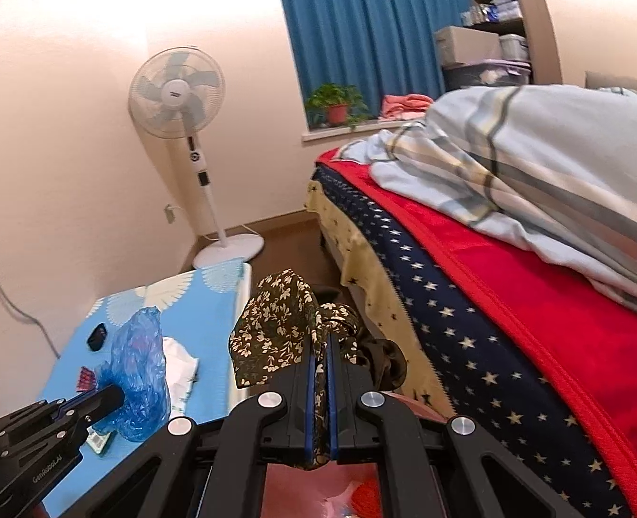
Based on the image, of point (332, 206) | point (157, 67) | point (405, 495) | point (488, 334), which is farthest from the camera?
point (157, 67)

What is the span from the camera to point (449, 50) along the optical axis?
65.79 inches

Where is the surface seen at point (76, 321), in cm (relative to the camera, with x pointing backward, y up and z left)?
(-52.5, -14.4, 60.4)

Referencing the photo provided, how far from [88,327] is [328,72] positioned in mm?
2138

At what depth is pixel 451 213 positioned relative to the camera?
35.8cm

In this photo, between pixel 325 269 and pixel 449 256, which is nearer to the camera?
pixel 449 256

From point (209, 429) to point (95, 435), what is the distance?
0.395 meters

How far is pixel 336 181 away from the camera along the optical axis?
740mm

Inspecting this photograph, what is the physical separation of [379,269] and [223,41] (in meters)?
1.501

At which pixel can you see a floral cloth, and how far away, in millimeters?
[280,336], 134 millimeters

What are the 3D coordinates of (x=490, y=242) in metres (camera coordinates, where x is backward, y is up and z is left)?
(-0.292, 0.021, -0.196)

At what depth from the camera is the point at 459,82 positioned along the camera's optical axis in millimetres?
1836

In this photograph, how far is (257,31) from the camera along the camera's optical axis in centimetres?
118.1

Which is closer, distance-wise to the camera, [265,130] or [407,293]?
[407,293]

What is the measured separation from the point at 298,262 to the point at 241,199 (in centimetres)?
56.2

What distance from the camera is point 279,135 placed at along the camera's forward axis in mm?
1474

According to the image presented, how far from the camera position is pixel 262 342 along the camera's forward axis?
13.6 centimetres

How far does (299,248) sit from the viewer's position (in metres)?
1.439
